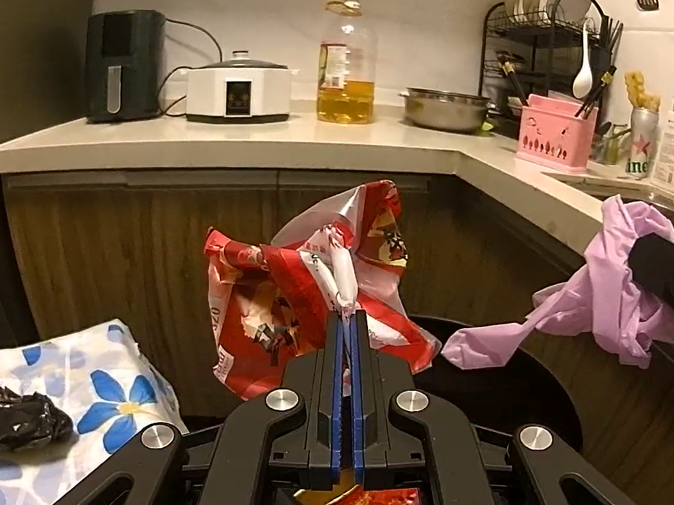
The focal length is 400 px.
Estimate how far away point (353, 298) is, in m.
0.12
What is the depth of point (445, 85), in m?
1.26
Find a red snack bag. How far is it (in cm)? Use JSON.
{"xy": [338, 256], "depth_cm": 12.3}
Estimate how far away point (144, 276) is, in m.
0.73
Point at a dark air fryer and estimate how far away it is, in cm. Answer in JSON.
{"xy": [124, 41], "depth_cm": 82.8}
